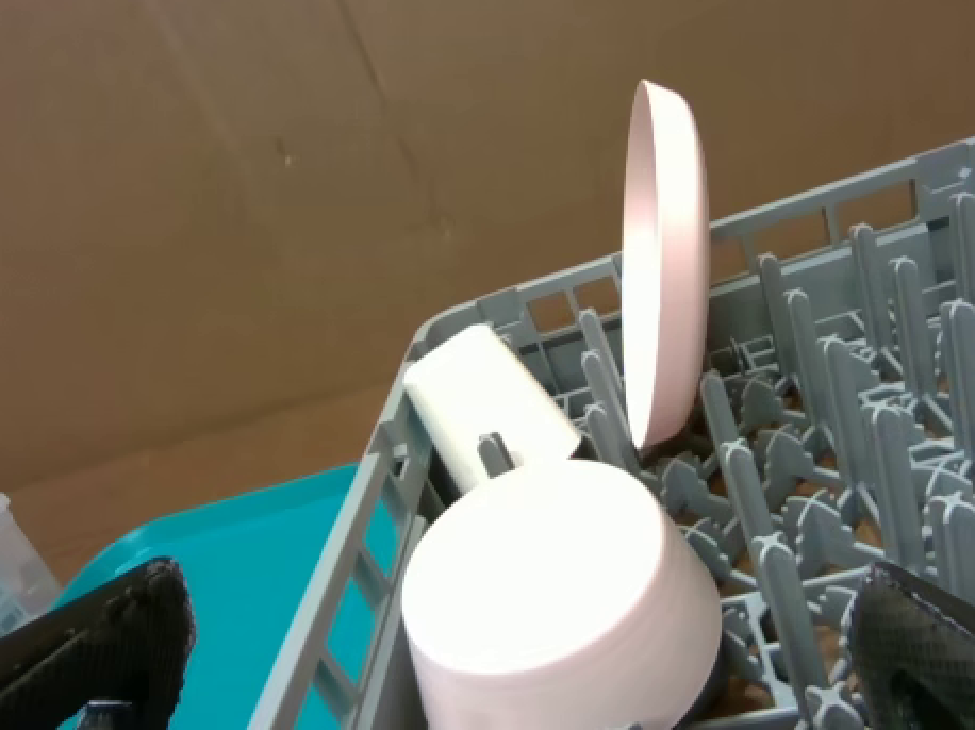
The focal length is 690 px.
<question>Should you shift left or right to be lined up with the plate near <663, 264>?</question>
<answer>right</answer>
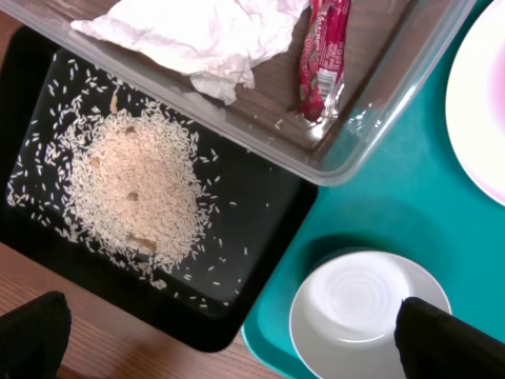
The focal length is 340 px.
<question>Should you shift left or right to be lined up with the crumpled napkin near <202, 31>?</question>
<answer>left</answer>
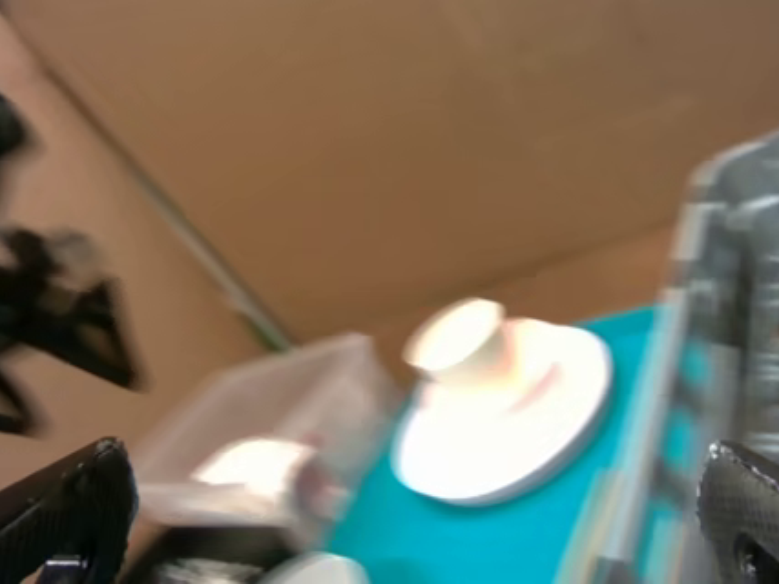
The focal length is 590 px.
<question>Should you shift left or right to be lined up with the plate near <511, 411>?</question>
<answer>right</answer>
